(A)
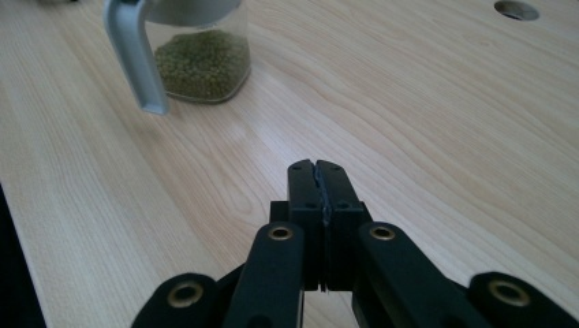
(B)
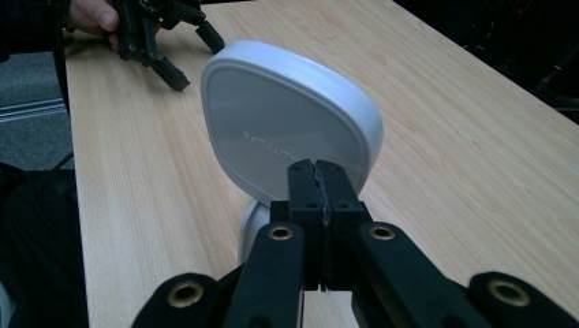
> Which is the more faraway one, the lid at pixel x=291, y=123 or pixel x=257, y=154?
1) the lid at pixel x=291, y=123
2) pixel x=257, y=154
2
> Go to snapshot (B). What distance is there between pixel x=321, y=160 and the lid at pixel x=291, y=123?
0.7 inches
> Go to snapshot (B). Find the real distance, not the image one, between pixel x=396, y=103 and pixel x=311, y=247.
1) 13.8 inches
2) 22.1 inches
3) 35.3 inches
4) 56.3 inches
1
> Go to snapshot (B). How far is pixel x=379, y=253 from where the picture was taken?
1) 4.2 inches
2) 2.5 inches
2
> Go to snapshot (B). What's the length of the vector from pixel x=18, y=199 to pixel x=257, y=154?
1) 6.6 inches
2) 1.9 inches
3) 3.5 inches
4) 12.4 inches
4
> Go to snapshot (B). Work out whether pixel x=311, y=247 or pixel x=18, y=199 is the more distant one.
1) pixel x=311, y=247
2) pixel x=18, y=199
2
